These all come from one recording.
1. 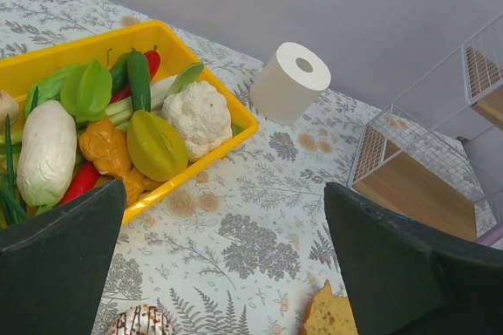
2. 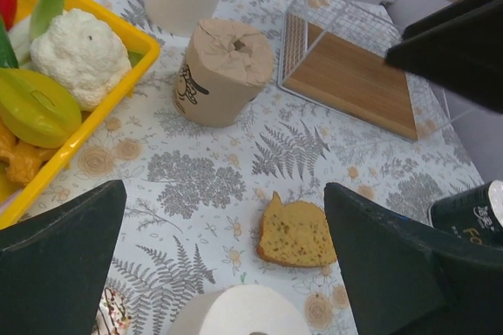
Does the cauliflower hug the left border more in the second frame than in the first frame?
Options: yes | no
yes
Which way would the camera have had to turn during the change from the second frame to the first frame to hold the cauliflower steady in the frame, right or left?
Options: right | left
right
